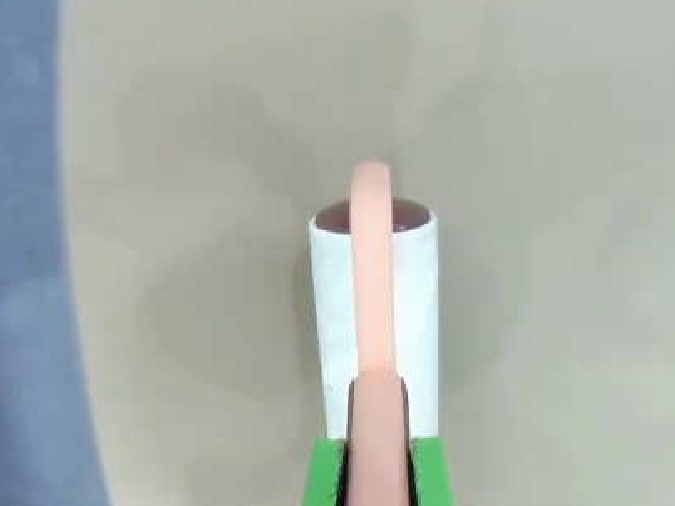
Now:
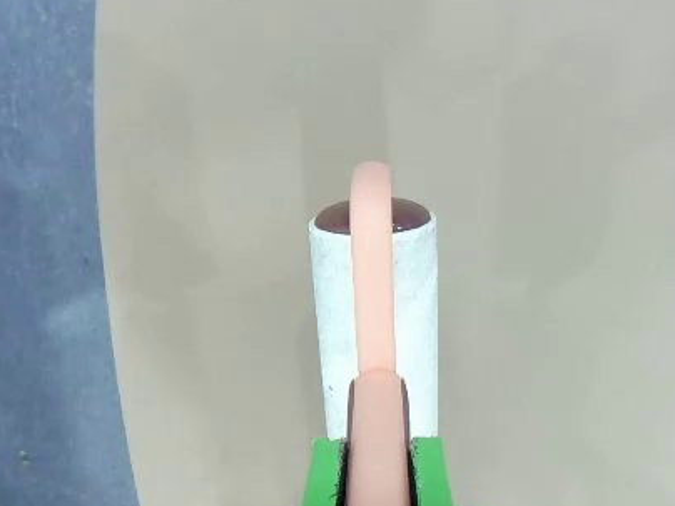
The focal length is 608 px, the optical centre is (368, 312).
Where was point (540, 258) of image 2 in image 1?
[592, 301]
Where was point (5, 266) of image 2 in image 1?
out of view
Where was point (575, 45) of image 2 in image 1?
[647, 59]
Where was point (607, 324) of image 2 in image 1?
[651, 368]
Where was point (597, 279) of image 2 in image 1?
[647, 322]
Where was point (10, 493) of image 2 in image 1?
out of view
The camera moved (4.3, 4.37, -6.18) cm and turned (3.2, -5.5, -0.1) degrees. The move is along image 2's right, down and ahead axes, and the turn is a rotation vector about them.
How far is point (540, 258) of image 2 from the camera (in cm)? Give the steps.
Match in image 1: (592, 301)
Lens distortion: too large to triangulate
Estimated depth ≈ 35.4 cm
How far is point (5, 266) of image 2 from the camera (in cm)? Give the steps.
Match in image 1: out of view, so can't triangulate
Estimated depth ≈ 111.4 cm
